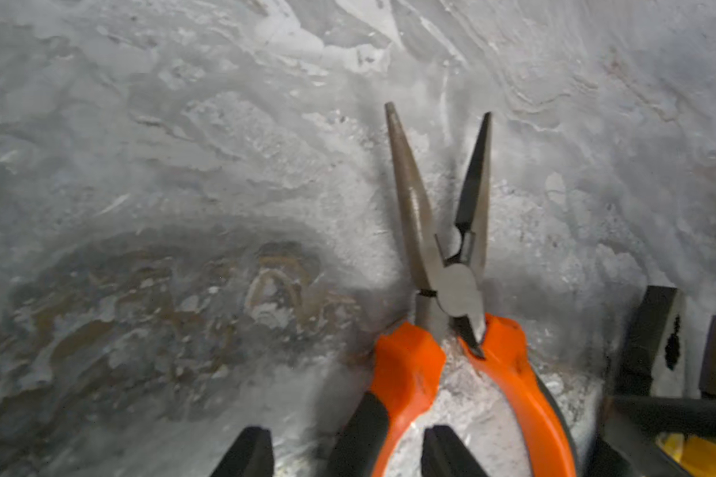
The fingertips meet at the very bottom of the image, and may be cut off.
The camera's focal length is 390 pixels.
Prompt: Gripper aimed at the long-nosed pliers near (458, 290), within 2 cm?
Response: no

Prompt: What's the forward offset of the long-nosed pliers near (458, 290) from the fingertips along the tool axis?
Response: 4.0 cm

